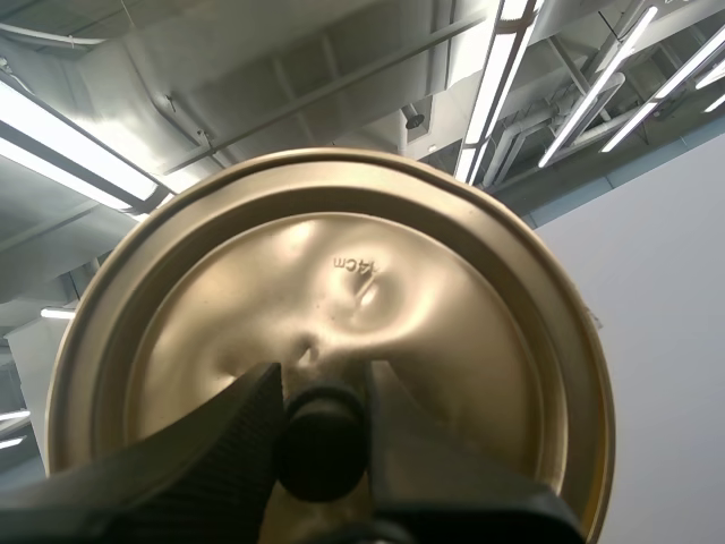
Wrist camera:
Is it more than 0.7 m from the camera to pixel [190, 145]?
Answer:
yes
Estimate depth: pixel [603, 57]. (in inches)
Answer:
~97.6 in
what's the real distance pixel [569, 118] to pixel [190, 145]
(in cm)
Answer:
~246.3 cm
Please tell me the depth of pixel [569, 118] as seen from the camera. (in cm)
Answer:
~294.8 cm
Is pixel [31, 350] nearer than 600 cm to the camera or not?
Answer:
yes
